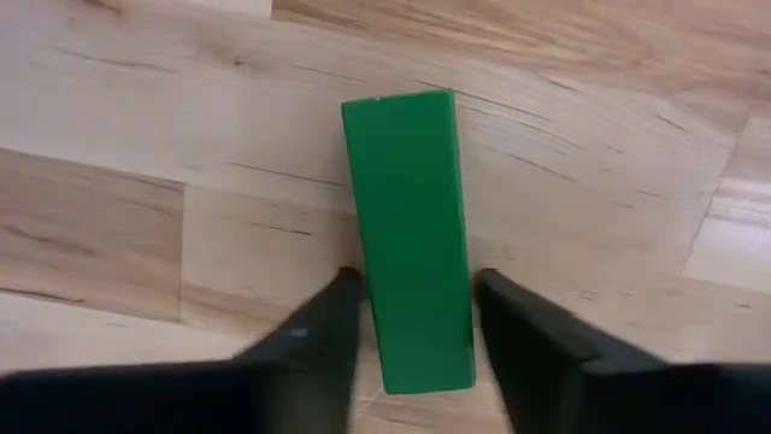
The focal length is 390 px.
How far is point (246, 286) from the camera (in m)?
0.10
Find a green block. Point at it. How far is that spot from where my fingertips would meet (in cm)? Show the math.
Where the fingertips would meet: at (430, 283), depth ≈ 10.9 cm
Green block: at (400, 127), depth ≈ 8.1 cm
Forward = object depth − fingertip depth = 8.1 − 10.9 = -2.8 cm
Right of the fingertips ≈ -0.9 cm
Down from the fingertips ≈ -3.7 cm
Straight-line distance = √(forward² + right² + down²) = √((-2.8)² + (-0.9)² + (-3.7)²) = 4.7 cm
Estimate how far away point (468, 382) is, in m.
0.10
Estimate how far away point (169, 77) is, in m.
0.09
